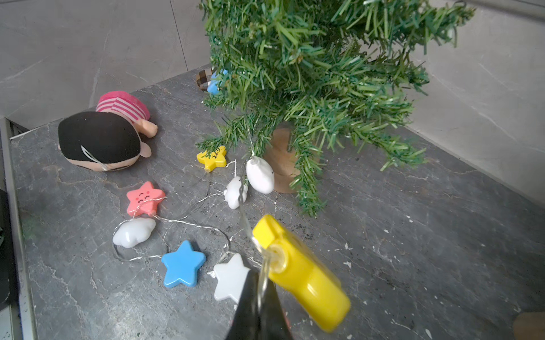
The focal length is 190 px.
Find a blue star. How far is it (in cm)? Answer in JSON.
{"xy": [184, 261], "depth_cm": 26.2}
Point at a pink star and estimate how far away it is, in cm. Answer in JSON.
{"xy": [140, 196], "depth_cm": 31.3}
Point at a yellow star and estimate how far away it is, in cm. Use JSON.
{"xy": [216, 159], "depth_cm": 36.0}
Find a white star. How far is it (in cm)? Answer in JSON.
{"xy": [231, 272], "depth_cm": 27.1}
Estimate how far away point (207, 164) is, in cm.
35.4
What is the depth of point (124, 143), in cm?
32.4
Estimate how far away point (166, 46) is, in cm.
55.2
